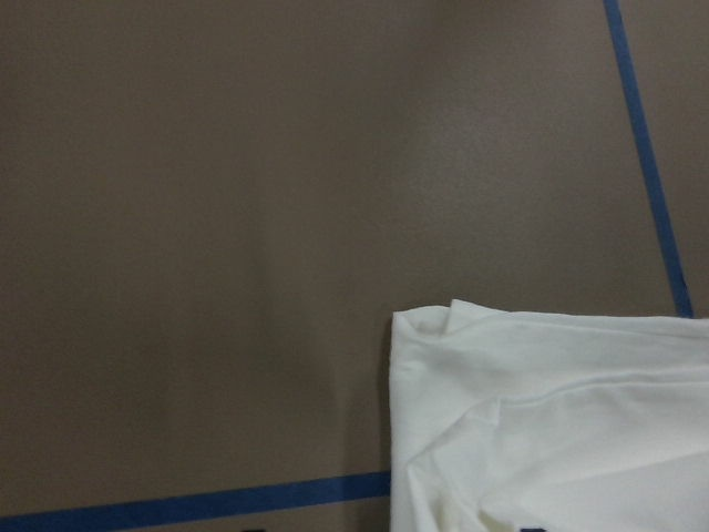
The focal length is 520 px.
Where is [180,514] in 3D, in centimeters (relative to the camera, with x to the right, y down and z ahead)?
(-6.9, 9.7, 20.3)

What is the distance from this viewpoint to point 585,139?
279 millimetres

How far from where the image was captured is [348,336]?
0.231m

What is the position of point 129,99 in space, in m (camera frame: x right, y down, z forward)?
(-0.106, -0.080, 0.242)

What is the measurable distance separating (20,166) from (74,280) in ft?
0.192

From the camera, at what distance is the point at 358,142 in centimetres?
25.5

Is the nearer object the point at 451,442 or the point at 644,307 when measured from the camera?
the point at 451,442

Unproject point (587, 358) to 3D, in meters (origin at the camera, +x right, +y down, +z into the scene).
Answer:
(0.108, 0.041, 0.238)

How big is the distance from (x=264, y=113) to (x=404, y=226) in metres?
0.088

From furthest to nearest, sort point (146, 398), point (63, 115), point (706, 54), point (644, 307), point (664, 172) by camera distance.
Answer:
point (706, 54) → point (664, 172) → point (644, 307) → point (63, 115) → point (146, 398)

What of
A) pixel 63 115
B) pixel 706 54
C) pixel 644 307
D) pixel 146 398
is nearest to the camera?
pixel 146 398

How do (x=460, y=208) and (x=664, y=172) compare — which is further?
(x=664, y=172)

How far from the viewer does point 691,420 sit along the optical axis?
24.1 cm

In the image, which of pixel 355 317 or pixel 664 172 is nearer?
pixel 355 317

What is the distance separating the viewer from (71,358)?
0.213 metres

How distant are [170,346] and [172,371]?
0.035 ft

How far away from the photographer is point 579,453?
229mm

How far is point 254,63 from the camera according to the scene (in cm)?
25.6

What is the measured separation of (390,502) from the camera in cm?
21.7

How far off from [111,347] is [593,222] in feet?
0.784

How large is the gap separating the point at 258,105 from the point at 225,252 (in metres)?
0.075

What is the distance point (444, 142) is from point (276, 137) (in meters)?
0.085

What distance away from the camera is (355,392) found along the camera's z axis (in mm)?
226
